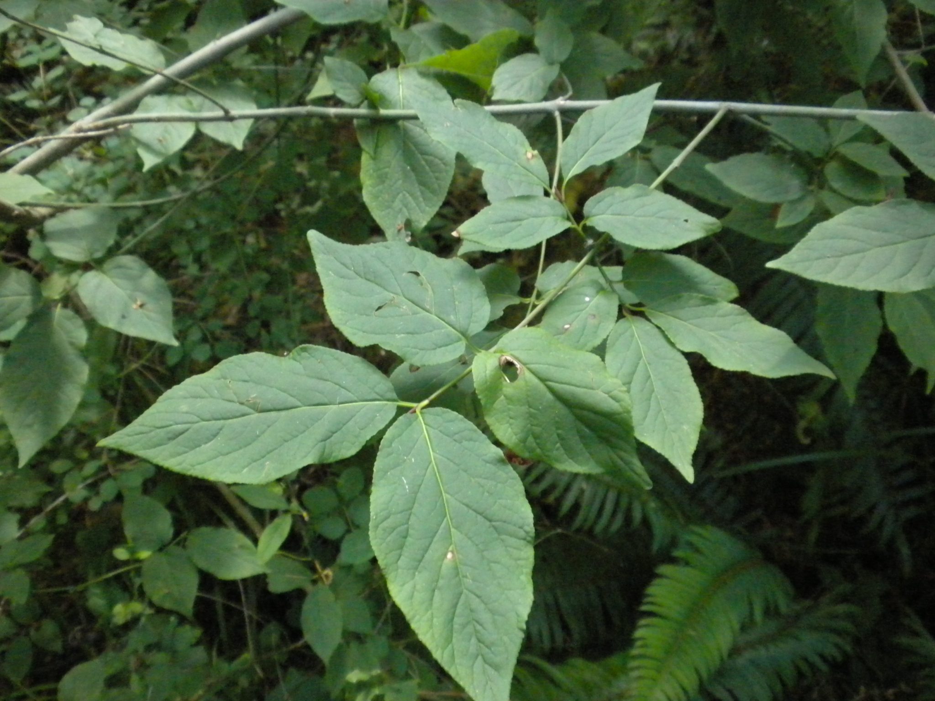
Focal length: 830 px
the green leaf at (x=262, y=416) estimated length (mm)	93
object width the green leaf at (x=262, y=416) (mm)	39
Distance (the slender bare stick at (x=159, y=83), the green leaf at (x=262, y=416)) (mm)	253
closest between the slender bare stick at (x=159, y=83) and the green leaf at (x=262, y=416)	green leaf
